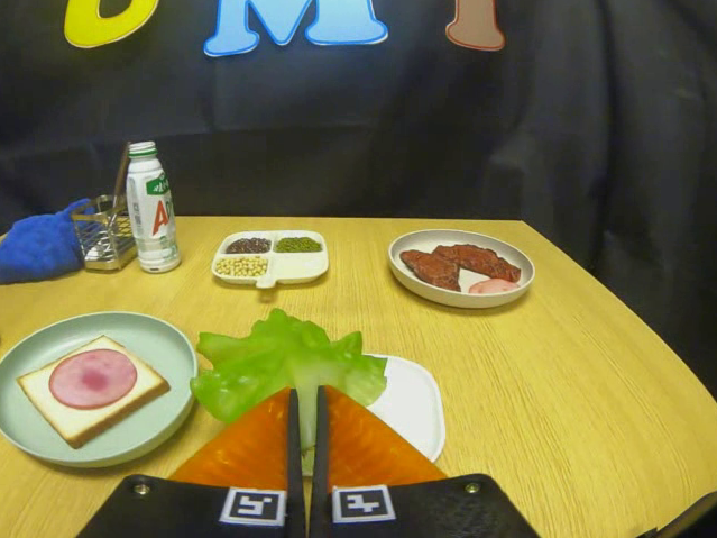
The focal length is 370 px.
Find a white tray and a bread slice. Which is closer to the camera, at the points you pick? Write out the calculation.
White tray: at (294, 267), depth ≈ 52.8 cm
Bread slice: at (80, 425), depth ≈ 21.2 cm
Depths: 21.2 < 52.8
Answer: bread slice
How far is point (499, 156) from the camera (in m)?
0.733
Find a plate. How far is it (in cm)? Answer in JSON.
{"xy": [423, 239], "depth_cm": 61.1}
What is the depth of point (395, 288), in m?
0.488
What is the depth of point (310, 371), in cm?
16.4
